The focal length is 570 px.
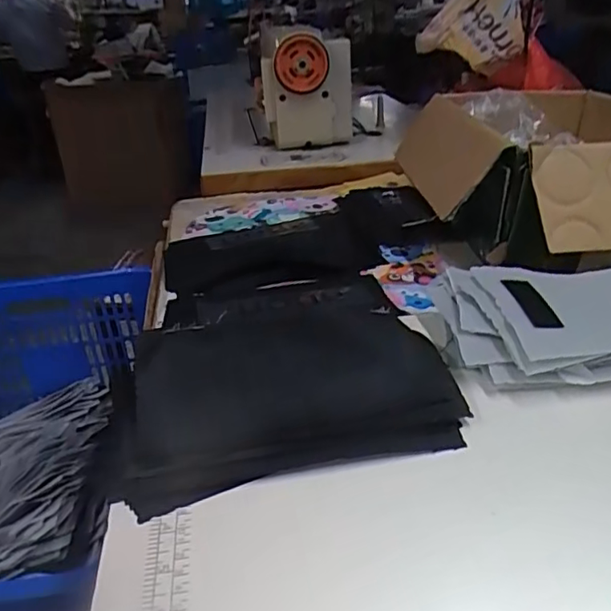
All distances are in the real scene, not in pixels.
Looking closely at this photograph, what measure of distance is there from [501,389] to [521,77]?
0.788 m

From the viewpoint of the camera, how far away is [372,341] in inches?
17.67

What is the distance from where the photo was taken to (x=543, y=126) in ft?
2.691

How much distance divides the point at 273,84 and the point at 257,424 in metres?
0.846

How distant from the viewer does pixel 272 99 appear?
1097 mm

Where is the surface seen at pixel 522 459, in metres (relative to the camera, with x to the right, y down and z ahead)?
(0.142, 0.100, 0.375)

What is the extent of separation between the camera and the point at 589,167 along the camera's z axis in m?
0.559

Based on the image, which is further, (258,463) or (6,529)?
(6,529)

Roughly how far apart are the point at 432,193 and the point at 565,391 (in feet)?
1.784

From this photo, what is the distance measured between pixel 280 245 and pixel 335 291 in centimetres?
8.7

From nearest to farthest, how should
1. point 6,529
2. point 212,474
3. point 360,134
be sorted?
point 212,474
point 6,529
point 360,134

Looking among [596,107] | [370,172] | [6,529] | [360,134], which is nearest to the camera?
[6,529]

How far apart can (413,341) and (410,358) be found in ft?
0.093

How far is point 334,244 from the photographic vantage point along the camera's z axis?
27.10 inches

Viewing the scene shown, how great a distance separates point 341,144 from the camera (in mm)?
1159

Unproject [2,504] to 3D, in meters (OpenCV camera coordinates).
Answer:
(-0.389, 0.256, 0.739)

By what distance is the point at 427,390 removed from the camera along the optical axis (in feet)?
1.321

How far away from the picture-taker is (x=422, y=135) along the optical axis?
875 millimetres

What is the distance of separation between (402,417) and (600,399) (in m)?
0.145

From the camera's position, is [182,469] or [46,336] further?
[46,336]

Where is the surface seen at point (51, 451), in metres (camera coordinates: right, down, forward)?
(-0.340, 0.195, 0.769)

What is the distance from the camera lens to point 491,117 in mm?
787

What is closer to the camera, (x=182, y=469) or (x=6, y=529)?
(x=182, y=469)
